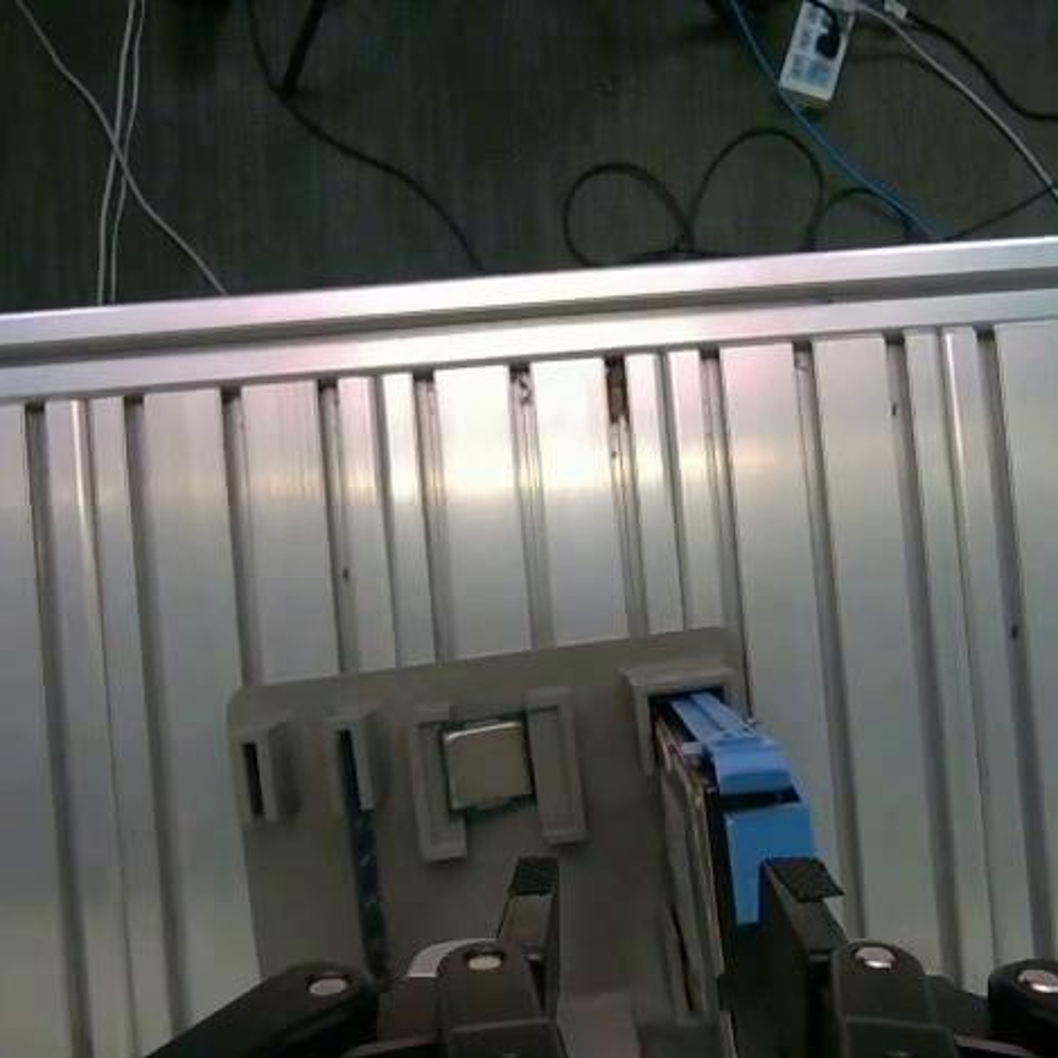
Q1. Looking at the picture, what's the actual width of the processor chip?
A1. 1.2 inches.

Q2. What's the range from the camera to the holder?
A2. 14.1 inches.

